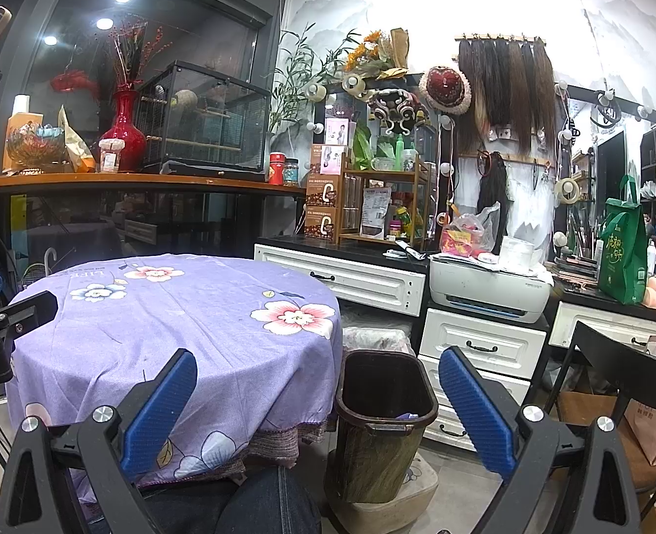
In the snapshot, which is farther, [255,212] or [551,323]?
[255,212]

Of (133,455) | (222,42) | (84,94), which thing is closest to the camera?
(133,455)

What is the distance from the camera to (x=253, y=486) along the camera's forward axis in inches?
13.33

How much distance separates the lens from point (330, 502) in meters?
0.657

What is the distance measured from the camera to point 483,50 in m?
0.995

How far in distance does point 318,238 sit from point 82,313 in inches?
45.48

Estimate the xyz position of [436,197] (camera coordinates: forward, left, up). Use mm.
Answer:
(1220, -466, 296)

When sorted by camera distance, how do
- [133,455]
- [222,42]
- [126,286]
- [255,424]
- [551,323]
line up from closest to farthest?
[133,455], [255,424], [126,286], [551,323], [222,42]

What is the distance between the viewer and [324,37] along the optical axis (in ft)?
4.678

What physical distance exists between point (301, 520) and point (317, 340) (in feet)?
0.896

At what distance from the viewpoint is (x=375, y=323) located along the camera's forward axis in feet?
3.741

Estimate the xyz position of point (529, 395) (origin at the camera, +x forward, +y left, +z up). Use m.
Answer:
(0.804, -0.699, -0.442)

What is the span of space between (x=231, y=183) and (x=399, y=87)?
0.873 metres

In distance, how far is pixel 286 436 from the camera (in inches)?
15.39

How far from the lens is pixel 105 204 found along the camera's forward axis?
1539 mm

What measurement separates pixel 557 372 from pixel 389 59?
5.261ft

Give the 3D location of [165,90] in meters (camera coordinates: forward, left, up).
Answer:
(1.180, 0.817, 0.894)

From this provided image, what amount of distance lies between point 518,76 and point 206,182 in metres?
1.428

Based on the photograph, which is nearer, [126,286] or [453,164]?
[126,286]

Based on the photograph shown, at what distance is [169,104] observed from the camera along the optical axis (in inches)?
38.72

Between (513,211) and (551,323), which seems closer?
(551,323)

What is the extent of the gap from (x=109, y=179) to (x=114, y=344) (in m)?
0.692

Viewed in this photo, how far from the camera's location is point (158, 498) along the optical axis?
27.7 centimetres
